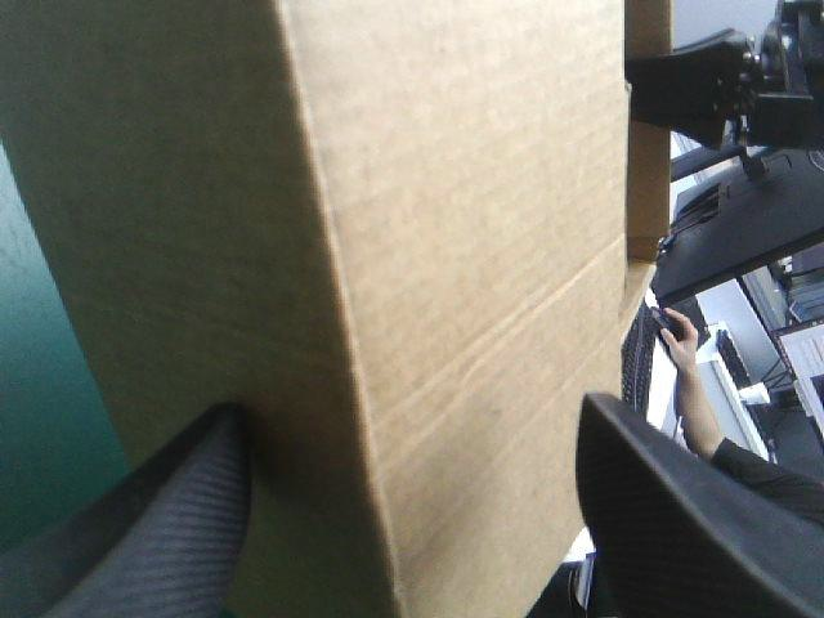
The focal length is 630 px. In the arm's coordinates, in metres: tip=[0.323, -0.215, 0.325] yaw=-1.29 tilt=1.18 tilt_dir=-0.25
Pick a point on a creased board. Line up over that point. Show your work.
Creased board: at (451, 258)
Spot straight below the gripper: (415, 444)
Error right in the image: about -0.009 m (measured parallel to the ground, though from here the point appears right of the landing spot)
Error up in the image: about 0.030 m
Image right, in the arm's axes = (cos(yaw), sin(yaw)) = (cos(-1.29), sin(-1.29)) = (0.277, -0.961)
Image up, in the arm's axes = (-sin(yaw), cos(yaw)) = (0.961, 0.277)
Move = error right * image right + error up * image up = -0.009 * (0.277, -0.961) + 0.030 * (0.961, 0.277) = (0.026, 0.017) m
Goal = tip + move = (0.323, -0.215) + (0.026, 0.017) = (0.349, -0.198) m
Length of the move = sqrt(0.026^2 + 0.017^2) = 0.031 m
Already lined up (within 0.02 m)? 0.031 >= 0.02, so no
